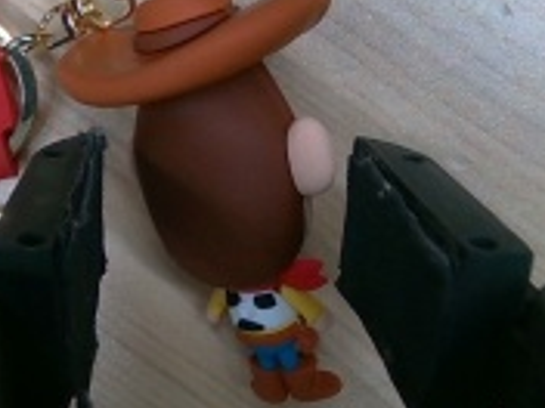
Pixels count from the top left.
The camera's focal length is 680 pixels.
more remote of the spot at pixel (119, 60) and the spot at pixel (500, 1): the spot at pixel (500, 1)
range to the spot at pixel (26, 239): 7.0 centimetres
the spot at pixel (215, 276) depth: 9.1 centimetres
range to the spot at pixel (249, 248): 8.7 centimetres
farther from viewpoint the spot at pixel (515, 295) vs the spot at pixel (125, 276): the spot at pixel (125, 276)
